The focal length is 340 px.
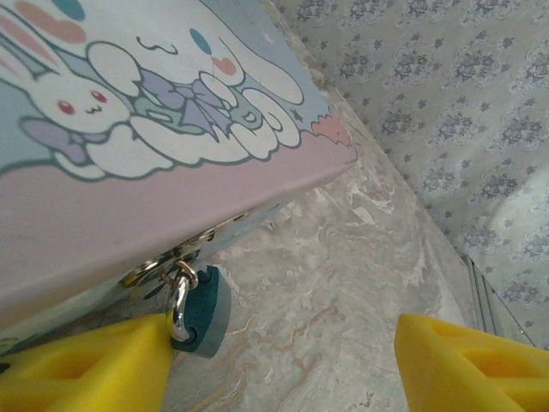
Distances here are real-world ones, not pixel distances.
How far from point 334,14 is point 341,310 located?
487 millimetres

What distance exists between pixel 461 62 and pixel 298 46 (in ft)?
0.764

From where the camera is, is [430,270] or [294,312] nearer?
[294,312]

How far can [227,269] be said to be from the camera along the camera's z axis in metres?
0.161

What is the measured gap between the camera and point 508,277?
53.0cm

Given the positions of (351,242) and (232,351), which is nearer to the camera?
(232,351)

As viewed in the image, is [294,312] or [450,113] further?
[450,113]

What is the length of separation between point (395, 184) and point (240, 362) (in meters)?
0.381

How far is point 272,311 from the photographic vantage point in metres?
0.167

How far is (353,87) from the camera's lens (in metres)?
0.546

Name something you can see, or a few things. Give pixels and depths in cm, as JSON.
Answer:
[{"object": "padlock", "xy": [204, 312], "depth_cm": 8.7}]

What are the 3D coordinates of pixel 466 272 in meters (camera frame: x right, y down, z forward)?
(0.286, 0.098, 0.493)

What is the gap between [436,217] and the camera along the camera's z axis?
550mm

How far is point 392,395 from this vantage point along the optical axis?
204 millimetres

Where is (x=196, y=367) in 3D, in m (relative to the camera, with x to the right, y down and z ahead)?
(-0.028, 0.060, 0.123)

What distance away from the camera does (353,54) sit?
1.744 feet

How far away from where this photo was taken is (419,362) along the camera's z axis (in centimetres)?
7.9

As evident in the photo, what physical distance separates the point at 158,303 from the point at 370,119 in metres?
0.504
